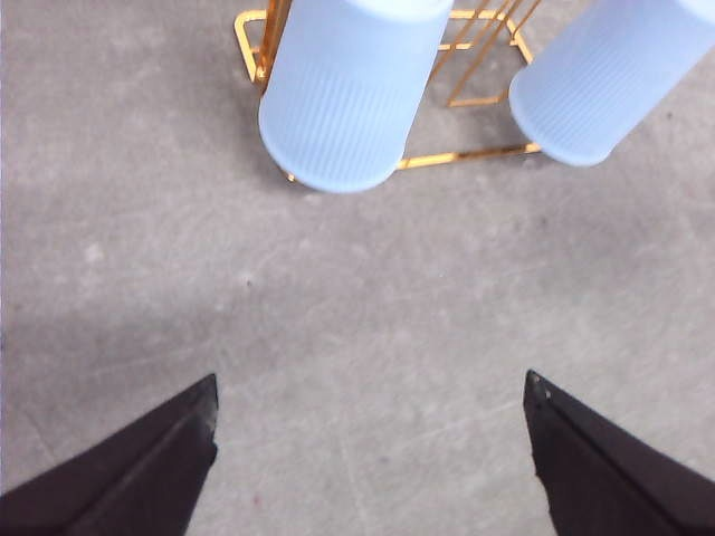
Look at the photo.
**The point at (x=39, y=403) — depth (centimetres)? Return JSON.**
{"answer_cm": 23.6}

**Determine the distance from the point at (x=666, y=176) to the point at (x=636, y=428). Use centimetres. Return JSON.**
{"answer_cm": 21.8}

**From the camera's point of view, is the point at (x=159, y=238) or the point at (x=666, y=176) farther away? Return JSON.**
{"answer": "point at (x=666, y=176)"}

